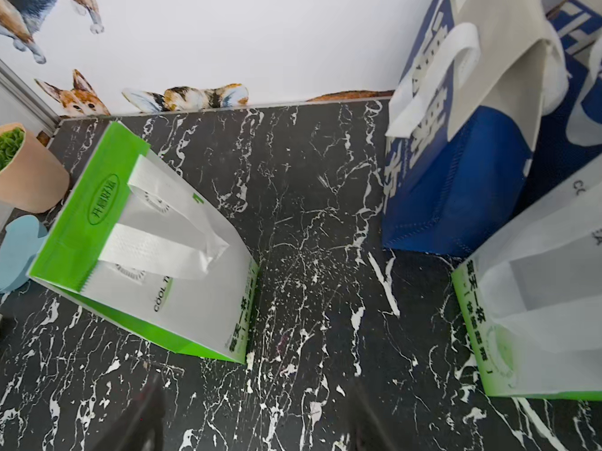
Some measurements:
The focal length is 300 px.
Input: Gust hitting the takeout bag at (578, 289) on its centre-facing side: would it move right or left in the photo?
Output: Right.
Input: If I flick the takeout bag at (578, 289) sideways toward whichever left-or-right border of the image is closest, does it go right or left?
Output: Right.
